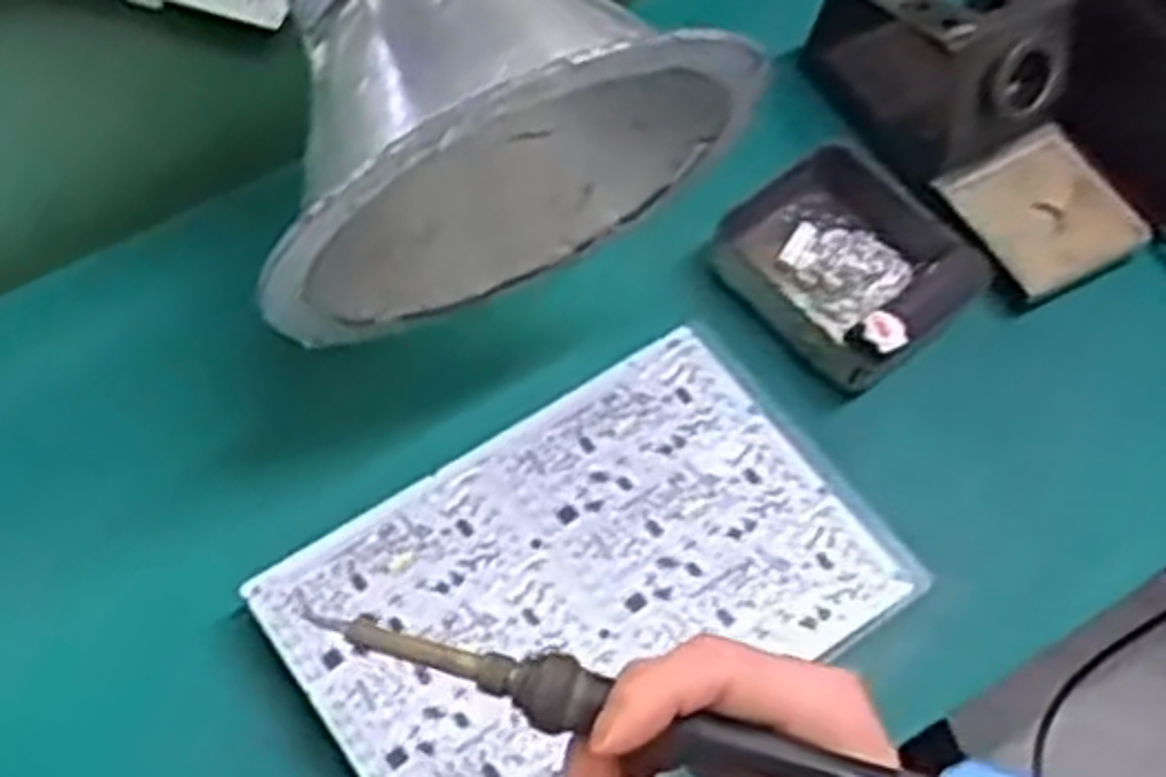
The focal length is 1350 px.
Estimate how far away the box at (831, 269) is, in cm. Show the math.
Edges: (764, 186), (927, 343)
Physical span ≈ 9.3 cm
Apparent span = √((927 − 764)² + (343 − 186)²) = 226 px
Depth = focal length × physical span / apparent span = 1350 × 9.3 / 226 = 55.6 cm
